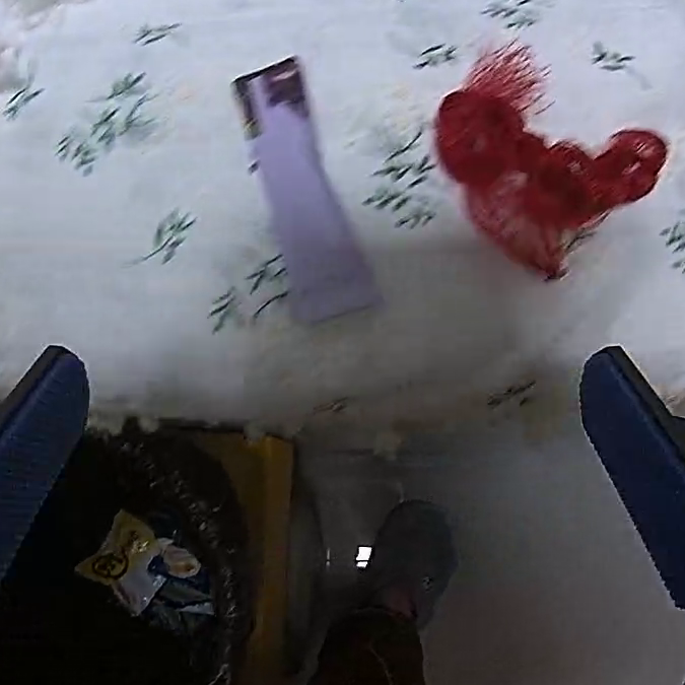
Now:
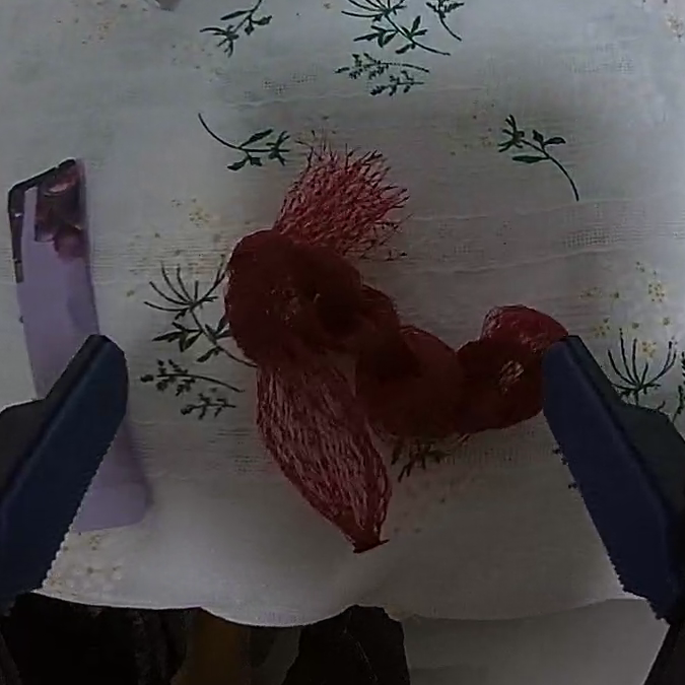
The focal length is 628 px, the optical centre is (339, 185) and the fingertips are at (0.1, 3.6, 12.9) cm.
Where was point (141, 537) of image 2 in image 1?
[372, 320]
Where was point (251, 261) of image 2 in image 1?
[452, 110]
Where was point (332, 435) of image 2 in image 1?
[516, 220]
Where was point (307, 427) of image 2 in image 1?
[499, 217]
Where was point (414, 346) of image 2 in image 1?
[567, 157]
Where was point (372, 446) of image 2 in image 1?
[549, 219]
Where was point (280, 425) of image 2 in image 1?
[480, 218]
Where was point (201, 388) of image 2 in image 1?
[412, 205]
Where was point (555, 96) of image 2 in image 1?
[623, 33]
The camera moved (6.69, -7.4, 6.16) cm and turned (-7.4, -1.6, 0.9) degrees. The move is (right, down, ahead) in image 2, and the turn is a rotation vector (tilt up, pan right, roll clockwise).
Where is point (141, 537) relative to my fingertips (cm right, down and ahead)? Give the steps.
Match in image 1: (372, 320)
Lens distortion: too large to triangulate
Estimated depth ≈ 13.9 cm
Right of the camera ≈ -5.2 cm
Down from the camera ≈ 9.2 cm
From the fingertips = (right, down, depth) - fingertips = (-5.2, 9.2, 13.9) - (0.1, 3.6, 12.9) = (-5.3, 5.6, 1.0) cm
Would closing now pinch that exact spot? no
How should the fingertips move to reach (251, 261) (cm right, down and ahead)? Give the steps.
Match in image 1: (452, 110)
Lens distortion: small
With the camera's turn undone = (452, 110) rotated by (7.4, 1.6, -0.9) degrees = (471, 23)
Shift in y = 23 - 261 = -238 px
Pixels from centre = 23 - 185 = -162 px
Depth = (focal length × move down - pixels from centre × move ahead) / shift = (628 × (-7.4) - (-162) × 6.16) / (-238) = (-4647.2 - (-997.92)) / (-238) = -3649.28 / (-238) = 15.3 cm
Right of the camera = (x - centre x) × depth / focal length = (251 - 339) × 15.3 / 628 = -2.1 cm
Down from the camera = (y - centre y) × depth / focal length = (261 - 185) × 15.3 / 628 = 1.9 cm
From the fingertips = (right, down, depth) - fingertips = (-2.1, 1.9, 15.3) - (0.1, 3.6, 12.9) = (-2.2, -1.7, 2.4) cm
Would closing now pinch that exact spot? no
